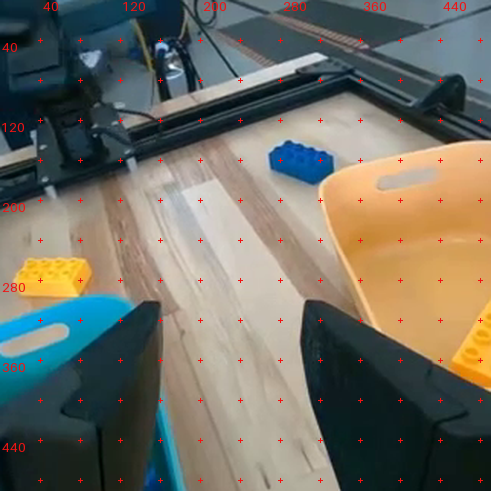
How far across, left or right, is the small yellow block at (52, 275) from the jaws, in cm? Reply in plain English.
13.4 centimeters left or so.
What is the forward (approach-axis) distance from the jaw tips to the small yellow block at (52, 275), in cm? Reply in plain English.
Approximately 31.1 centimeters.
